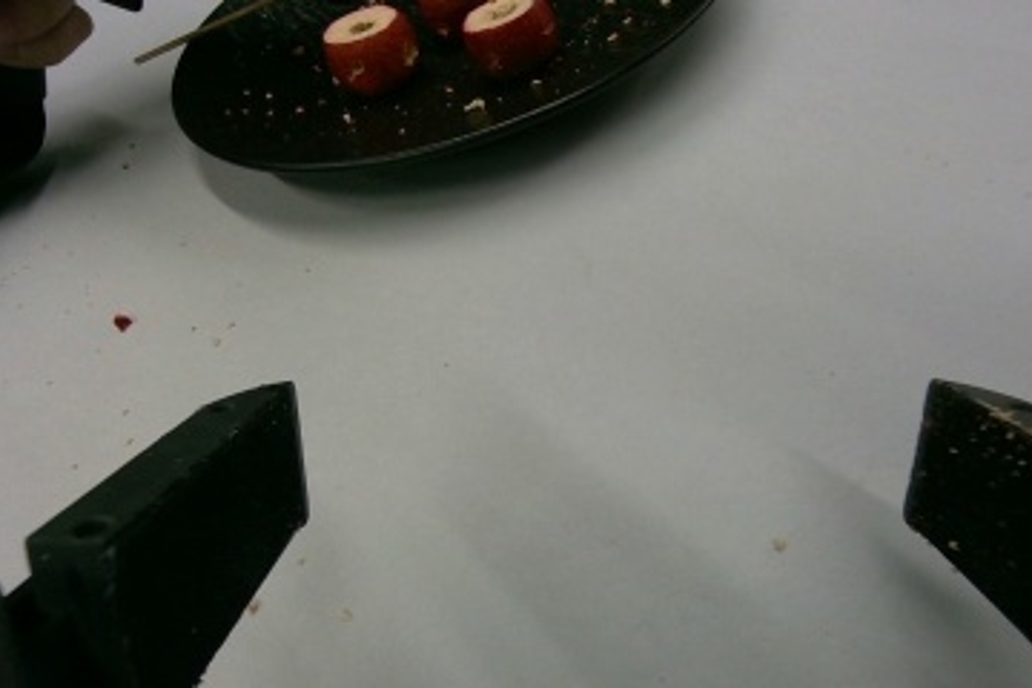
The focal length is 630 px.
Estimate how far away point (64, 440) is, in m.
0.16
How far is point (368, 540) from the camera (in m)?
0.13
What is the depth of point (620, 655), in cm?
10.4
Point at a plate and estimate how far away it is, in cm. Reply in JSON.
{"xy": [268, 113], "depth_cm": 20.9}
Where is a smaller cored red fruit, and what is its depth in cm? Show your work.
Location: (371, 50)
Edges: (328, 65), (412, 37)
Apparent size = sqrt((412 - 328)^2 + (65 - 37)^2) = 89 px
Actual size: about 2.9 cm
Depth = focal length * actual size / apparent size = 630 * 2.9 / 89 = 20.5 cm
